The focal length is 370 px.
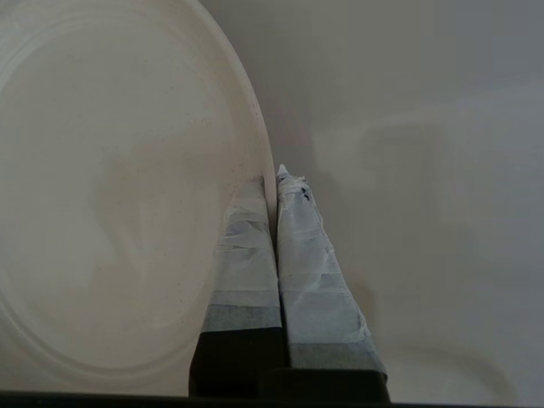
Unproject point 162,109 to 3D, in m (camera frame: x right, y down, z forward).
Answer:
(-0.054, -0.047, 0.176)

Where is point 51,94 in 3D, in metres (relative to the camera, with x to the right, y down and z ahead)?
(-0.119, -0.059, 0.185)

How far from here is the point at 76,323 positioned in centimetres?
19.5

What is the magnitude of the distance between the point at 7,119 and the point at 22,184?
0.120 ft

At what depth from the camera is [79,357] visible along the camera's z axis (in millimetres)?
191

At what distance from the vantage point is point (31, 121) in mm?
190

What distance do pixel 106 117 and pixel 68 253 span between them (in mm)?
78

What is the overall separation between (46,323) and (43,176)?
0.08 metres

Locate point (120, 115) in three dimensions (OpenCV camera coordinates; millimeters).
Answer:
(-80, -47, 185)

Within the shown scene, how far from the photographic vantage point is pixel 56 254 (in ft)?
0.64

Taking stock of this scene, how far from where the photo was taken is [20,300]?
19.6 cm

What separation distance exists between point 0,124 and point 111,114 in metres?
0.07

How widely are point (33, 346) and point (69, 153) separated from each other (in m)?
0.11

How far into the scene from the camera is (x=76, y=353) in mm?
192

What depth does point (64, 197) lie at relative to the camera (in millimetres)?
195

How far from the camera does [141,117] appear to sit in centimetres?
18.1

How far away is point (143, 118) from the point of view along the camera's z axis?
18.1cm

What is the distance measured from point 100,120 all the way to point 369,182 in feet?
0.47

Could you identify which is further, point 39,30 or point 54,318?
point 54,318
